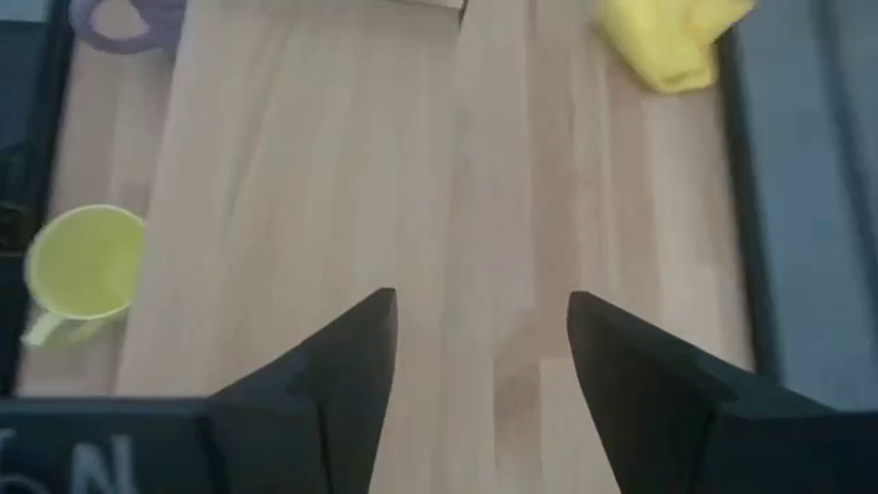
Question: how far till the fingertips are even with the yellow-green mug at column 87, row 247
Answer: 23.0 centimeters.

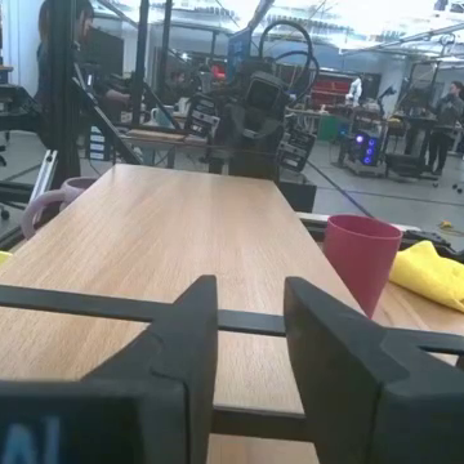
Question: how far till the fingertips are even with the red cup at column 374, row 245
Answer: 30.1 centimeters.

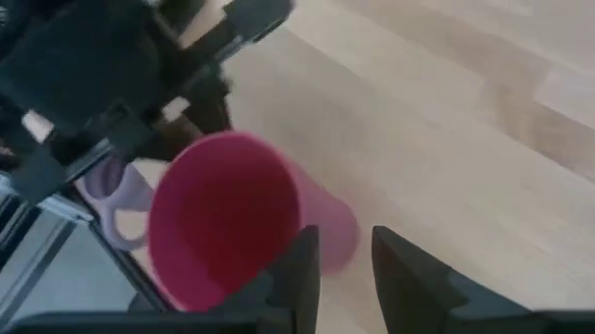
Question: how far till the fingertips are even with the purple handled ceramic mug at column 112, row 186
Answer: 28.7 centimeters.

